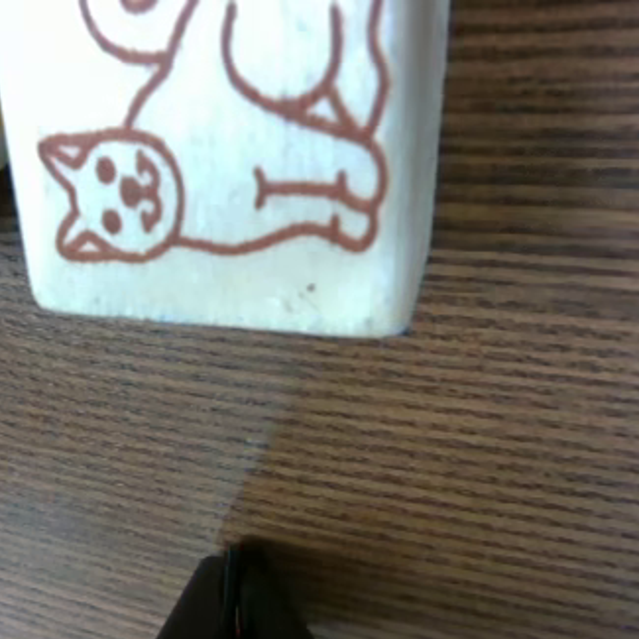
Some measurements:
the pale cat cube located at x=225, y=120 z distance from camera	4 centimetres
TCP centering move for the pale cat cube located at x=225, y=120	left 0 centimetres, then up 7 centimetres
